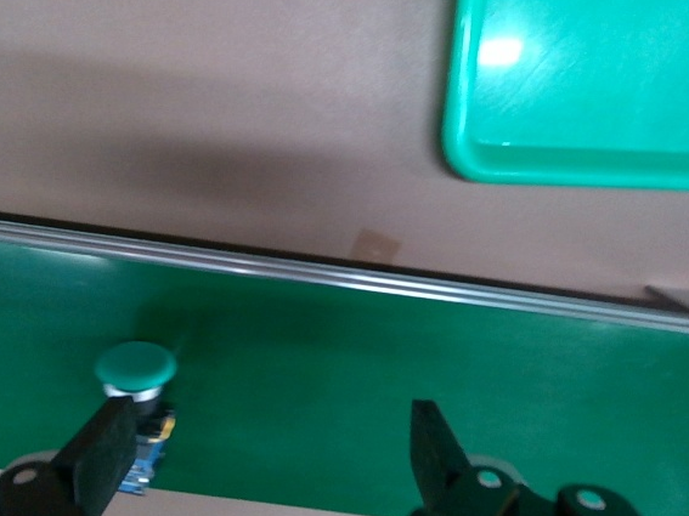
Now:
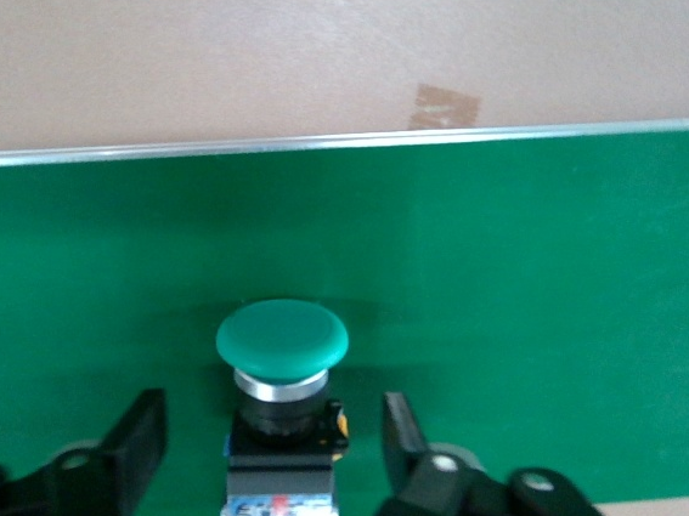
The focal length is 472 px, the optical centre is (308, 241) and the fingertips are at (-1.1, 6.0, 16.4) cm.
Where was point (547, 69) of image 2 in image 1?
[446, 233]
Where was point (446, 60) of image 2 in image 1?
[381, 216]
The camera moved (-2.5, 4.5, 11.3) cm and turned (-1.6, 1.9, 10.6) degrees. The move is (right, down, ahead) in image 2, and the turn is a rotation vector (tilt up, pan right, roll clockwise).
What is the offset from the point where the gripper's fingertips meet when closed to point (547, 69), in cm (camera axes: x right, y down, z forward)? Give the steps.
Match in image 1: (446, 233)
Lens distortion: small
Without the rotation = (446, 233) rotated by (1.6, -1.9, -10.6) degrees = (424, 196)
Parallax in y = 196 - 69 = 127 px
Pixels from centre = 196 - 241 = -45 px
Depth = (focal length · move down - pixels from centre · move ahead) / parallax = (472 · 4.5 - (-45) · 11.3) / 127 = (2124 - (-508.5)) / 127 = 2632.5 / 127 = 20.7 cm
Right of the camera = (x - centre x) · depth / focal length = (547 - 308) · 20.7 / 472 = 10.5 cm
Down from the camera = (y - centre y) · depth / focal length = (69 - 241) · 20.7 / 472 = -7.5 cm
From the fingertips = (right, down, depth) - fingertips = (10.5, -7.5, 20.7) - (-1.1, 6.0, 16.4) = (11.6, -13.5, 4.3) cm
If I closed now, would that point be between the fingertips? no
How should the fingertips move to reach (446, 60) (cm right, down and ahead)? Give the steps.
Match in image 1: (381, 216)
Lens distortion: small
Without the rotation = (381, 216) rotated by (1.6, -1.9, -10.6) degrees = (358, 191)
Parallax in y = 191 - 60 = 131 px
Pixels from centre = 191 - 241 = -50 px
Depth = (focal length · move down - pixels from centre · move ahead) / parallax = (472 · 4.5 - (-50) · 11.3) / 131 = (2124 - (-565)) / 131 = 2689 / 131 = 20.5 cm
Right of the camera = (x - centre x) · depth / focal length = (446 - 308) · 20.5 / 472 = 6.0 cm
Down from the camera = (y - centre y) · depth / focal length = (60 - 241) · 20.5 / 472 = -7.9 cm
From the fingertips = (right, down, depth) - fingertips = (6.0, -7.9, 20.5) - (-1.1, 6.0, 16.4) = (7.1, -13.9, 4.1) cm
If I closed now, would that point be between the fingertips? no
